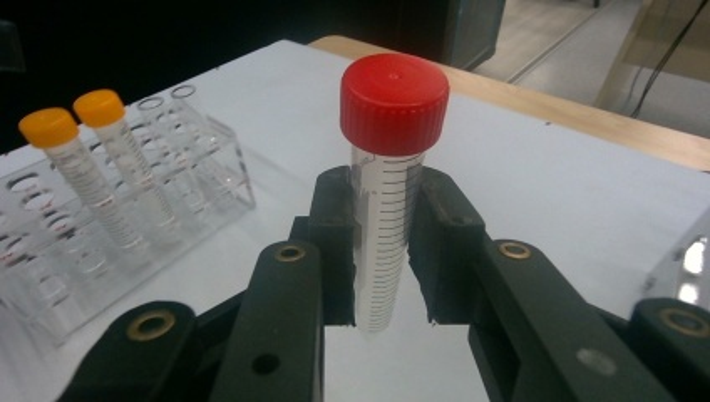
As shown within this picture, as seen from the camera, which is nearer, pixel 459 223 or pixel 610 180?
pixel 459 223

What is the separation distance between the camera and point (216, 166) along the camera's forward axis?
254 millimetres

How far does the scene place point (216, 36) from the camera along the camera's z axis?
86.2 centimetres

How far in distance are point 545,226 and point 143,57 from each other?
0.776 m

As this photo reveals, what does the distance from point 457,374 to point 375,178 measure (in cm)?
17.1

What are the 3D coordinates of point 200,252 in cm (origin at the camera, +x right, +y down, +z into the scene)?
(-11.3, 3.8, 26.6)

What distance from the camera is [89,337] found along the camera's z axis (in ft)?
0.727

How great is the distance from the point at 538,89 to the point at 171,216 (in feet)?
6.475

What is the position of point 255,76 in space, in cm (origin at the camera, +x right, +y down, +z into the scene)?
(-12.9, -16.2, 47.2)

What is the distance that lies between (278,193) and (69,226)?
0.481 ft

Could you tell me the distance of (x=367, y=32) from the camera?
140.8cm

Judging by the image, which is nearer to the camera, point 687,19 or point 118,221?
point 118,221

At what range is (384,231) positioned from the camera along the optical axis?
82mm

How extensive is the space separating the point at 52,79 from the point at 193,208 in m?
0.559

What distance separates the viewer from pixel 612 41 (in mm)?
2249

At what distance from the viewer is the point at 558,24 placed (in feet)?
8.129

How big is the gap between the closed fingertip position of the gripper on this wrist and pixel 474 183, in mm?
220

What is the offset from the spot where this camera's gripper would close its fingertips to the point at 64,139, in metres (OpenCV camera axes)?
(-0.150, -0.036, 0.064)

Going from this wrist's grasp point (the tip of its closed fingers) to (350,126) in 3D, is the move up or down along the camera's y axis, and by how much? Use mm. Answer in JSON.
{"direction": "up", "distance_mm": 20}

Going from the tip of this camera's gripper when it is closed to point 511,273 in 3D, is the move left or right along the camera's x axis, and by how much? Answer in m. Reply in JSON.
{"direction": "right", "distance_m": 0.019}

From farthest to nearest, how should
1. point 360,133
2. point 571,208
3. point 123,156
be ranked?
point 571,208
point 123,156
point 360,133

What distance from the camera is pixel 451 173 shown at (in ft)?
1.052

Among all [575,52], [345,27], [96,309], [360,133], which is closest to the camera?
[360,133]

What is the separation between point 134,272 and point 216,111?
0.226 meters

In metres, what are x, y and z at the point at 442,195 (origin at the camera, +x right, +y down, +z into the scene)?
(0.019, -0.001, 0.079)

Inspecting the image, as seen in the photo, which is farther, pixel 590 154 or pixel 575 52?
pixel 575 52

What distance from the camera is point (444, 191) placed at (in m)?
0.081
